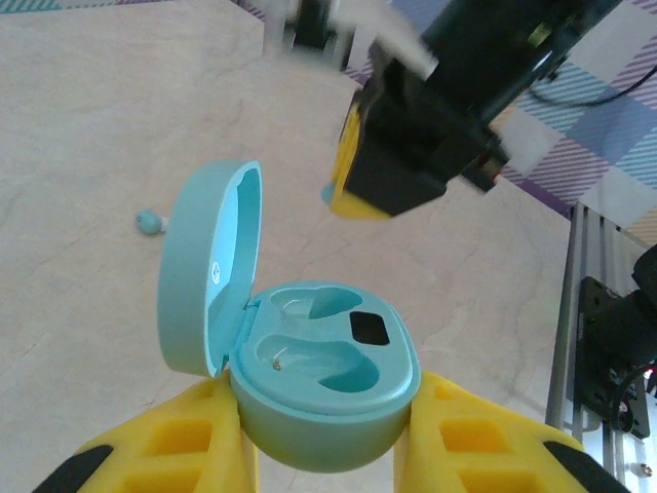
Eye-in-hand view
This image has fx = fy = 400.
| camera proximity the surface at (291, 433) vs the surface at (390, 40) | surface at (291, 433) |
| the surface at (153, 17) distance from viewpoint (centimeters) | 57.6 |
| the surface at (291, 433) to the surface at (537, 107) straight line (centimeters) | 70.9 |
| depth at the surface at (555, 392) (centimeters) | 37.1 |
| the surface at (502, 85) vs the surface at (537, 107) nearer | surface at (502, 85) |
